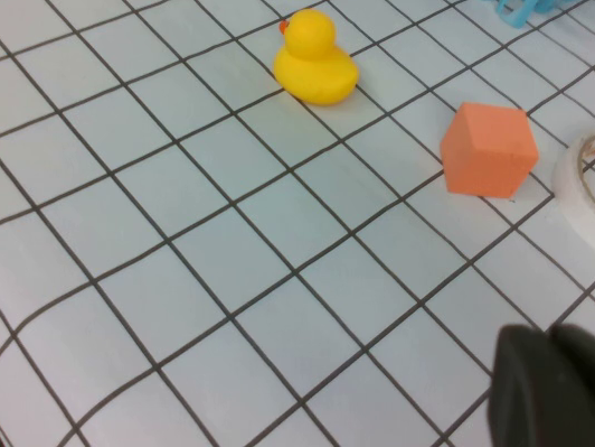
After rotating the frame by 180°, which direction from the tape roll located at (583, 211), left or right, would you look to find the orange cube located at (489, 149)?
right
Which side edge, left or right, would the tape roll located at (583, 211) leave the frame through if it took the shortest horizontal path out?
right
